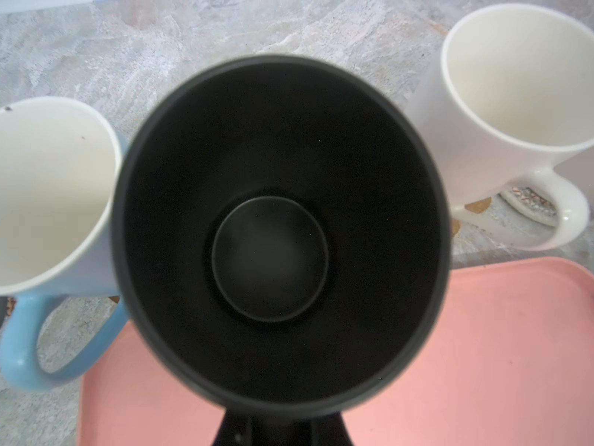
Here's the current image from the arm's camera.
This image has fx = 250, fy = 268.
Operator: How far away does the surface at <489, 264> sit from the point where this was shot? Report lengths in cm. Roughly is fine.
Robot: 20
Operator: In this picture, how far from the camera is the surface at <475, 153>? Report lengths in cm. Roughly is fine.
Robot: 13
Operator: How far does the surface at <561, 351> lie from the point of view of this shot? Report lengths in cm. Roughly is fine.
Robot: 19
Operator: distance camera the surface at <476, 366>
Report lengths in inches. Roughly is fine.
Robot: 7
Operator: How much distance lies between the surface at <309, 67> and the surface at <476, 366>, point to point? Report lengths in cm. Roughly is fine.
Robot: 22
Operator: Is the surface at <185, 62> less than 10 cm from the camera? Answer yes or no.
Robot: No.
